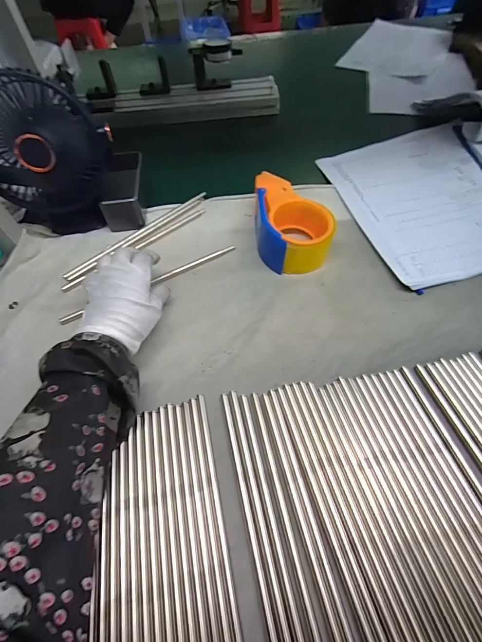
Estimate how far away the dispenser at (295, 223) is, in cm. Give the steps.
Edge pixels: (278, 176), (278, 274)
Real size ≈ 12.9 cm
Size in pixels = 274 - 176 = 98 px
Focal length ≈ 320 px
Depth = focal length * real size / size in pixels = 320 * 12.9 / 98 = 42.1 cm
